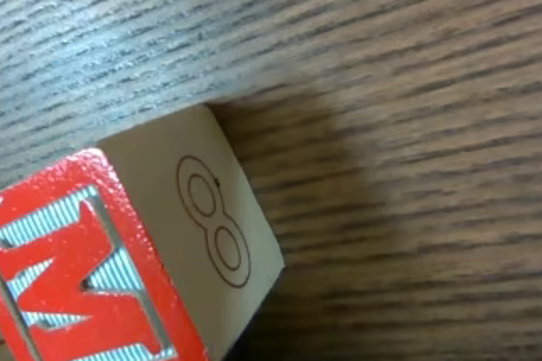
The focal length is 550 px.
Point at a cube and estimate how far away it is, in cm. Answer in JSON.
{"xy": [122, 253], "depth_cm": 6.2}
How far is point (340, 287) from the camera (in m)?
0.086
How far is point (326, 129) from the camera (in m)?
0.081
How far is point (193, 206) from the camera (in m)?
0.070
